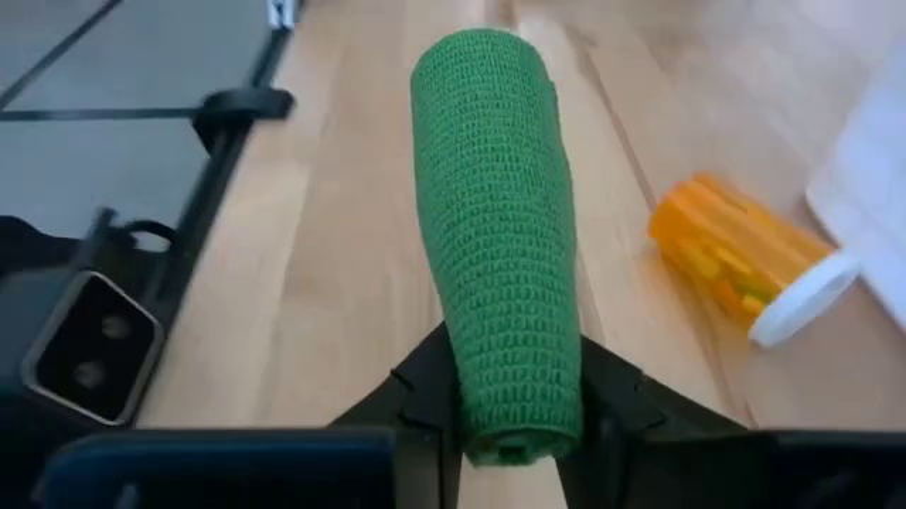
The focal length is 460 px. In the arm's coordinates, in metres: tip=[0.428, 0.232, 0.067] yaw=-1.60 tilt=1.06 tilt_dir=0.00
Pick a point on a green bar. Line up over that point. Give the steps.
Green bar: pixel (499, 225)
Where the gripper would land: (499, 334)
Error right in the picture ≈ -0.001 m
Error up in the picture ≈ 0.002 m
Picture right, in the arm's axes = (cos(yaw), sin(yaw)) = (cos(-1.60), sin(-1.60)) = (-0.029, -1.000)
Picture up, in the arm's axes = (-sin(yaw), cos(yaw)) = (1.000, -0.029)
Move = error right · picture right + error up · picture up = -0.001 · (-0.029, -1.000) + 0.002 · (1.000, -0.029) = (0.002, 0.001) m
Target = tip + move = (0.428, 0.232) + (0.002, 0.001) = (0.430, 0.233) m
Length of the move = √(0.002² + 0.001²) = 0.002 m
Lined up before moving (within 0.02 m)? 0.002 < 0.02, so yes
